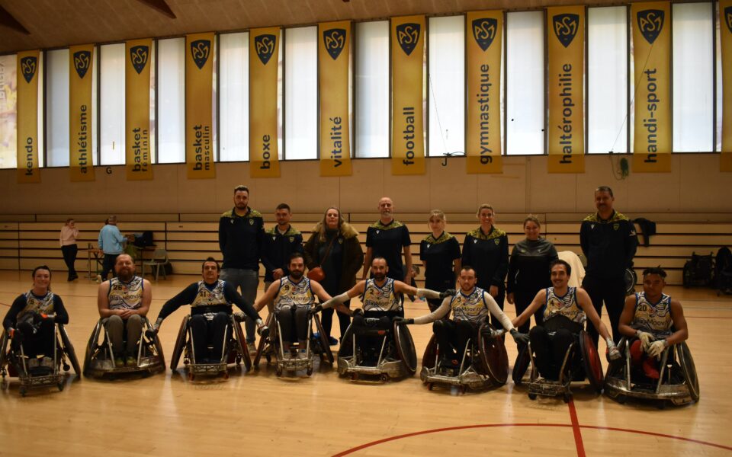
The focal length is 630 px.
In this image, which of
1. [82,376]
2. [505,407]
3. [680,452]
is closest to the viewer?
[680,452]

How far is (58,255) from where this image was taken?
15.8 m

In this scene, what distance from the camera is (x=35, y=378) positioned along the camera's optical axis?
4992 millimetres

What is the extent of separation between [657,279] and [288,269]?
331 cm

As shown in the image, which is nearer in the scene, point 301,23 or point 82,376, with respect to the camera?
point 82,376

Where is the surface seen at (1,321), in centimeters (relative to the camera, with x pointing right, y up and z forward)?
(-485, -123, 838)

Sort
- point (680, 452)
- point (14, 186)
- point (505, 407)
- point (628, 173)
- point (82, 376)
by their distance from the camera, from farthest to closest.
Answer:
point (14, 186)
point (628, 173)
point (82, 376)
point (505, 407)
point (680, 452)

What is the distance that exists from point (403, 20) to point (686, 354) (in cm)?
1030

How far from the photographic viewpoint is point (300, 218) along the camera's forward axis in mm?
14273

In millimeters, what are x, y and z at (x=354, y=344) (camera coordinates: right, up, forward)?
(-98, -1026, 5562)

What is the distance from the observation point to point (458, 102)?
13445mm

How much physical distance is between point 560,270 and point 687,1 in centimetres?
1002

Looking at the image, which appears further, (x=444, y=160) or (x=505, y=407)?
(x=444, y=160)

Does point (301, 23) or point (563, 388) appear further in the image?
point (301, 23)

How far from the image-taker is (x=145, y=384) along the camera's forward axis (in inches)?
210

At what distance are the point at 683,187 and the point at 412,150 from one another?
543 centimetres

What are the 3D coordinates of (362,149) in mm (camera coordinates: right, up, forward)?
(-76, 1751, 13984)

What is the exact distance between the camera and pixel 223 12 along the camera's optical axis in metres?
14.1

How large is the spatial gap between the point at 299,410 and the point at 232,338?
1.28 metres

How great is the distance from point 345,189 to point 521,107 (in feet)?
13.6

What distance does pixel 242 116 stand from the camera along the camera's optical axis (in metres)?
14.6

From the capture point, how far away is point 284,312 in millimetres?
5676

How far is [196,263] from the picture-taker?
48.5ft
